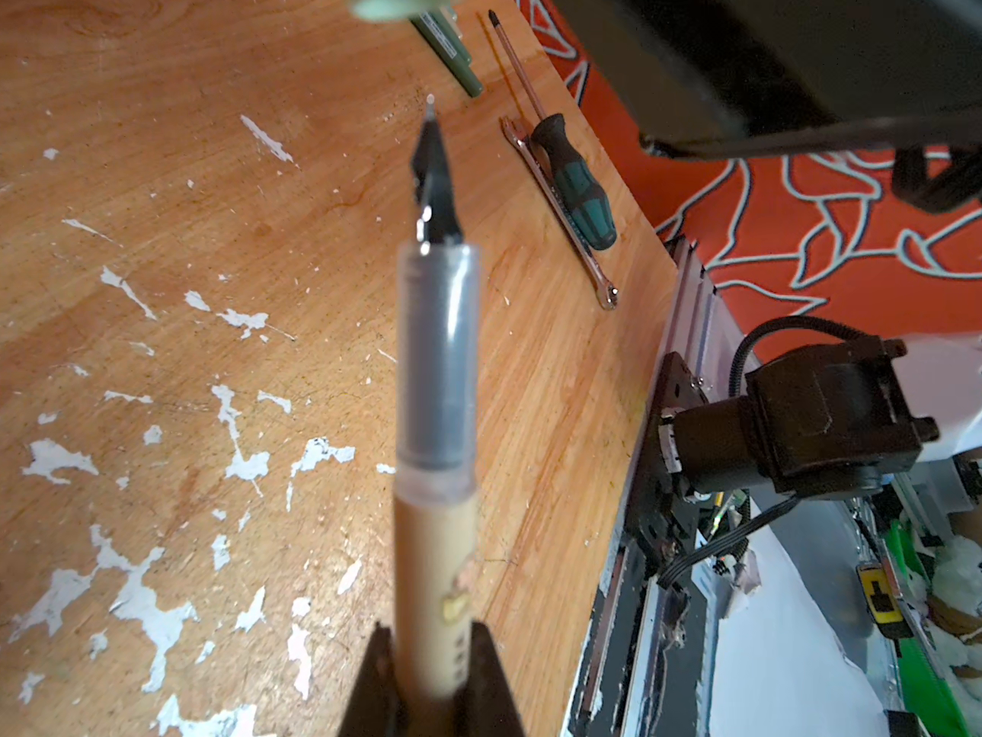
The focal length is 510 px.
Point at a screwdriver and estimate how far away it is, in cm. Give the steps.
Position in the image: (587, 204)
Endpoints: (490, 10), (608, 247)
Size in the image = sqrt((608 - 490)^2 + (247 - 10)^2) = 265 px
Real size ≈ 21.5 cm
Distance from the camera = focal length * real size / size in the image = 510 * 21.5 / 265 = 41.4 cm
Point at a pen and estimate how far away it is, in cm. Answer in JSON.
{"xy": [435, 661], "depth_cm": 6.9}
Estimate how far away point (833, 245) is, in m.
0.56
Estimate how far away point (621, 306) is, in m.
0.45
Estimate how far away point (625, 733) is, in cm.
28.7
